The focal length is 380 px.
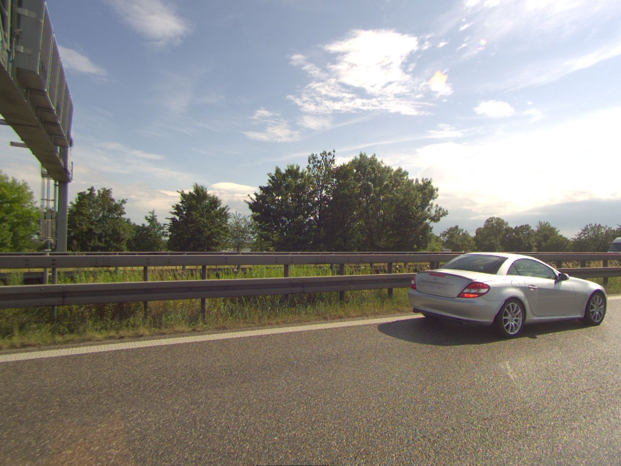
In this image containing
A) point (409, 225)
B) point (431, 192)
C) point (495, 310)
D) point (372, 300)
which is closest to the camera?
point (495, 310)

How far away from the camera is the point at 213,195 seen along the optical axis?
39.5 meters

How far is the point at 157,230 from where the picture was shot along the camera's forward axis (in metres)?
76.4

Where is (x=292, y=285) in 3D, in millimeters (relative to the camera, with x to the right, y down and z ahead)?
(-354, 976, 7338)

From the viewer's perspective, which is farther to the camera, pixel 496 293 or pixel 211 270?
pixel 211 270

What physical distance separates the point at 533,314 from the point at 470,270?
4.59 ft

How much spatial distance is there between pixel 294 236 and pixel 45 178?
1995cm

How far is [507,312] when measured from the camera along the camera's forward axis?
6.13 metres

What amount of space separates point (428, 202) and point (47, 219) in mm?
34477

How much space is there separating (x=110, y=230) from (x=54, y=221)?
16360 mm

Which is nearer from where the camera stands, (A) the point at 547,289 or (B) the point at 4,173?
(A) the point at 547,289

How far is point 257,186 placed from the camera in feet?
115

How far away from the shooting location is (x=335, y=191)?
3497 cm

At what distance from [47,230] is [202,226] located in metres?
15.6

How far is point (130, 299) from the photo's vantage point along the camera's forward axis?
636 cm

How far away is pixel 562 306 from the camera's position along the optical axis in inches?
269

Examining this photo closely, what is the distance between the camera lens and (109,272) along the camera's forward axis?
7272mm

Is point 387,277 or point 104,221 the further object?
point 104,221

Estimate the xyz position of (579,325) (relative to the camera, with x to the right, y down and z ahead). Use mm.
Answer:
(4758, 1566, 6852)

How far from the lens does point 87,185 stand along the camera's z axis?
122ft

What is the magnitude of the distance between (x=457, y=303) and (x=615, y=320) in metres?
3.84

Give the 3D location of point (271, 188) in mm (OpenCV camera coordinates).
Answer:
(-3555, -3940, 34954)

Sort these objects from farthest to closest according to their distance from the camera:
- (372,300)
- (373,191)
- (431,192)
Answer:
(431,192) > (373,191) > (372,300)
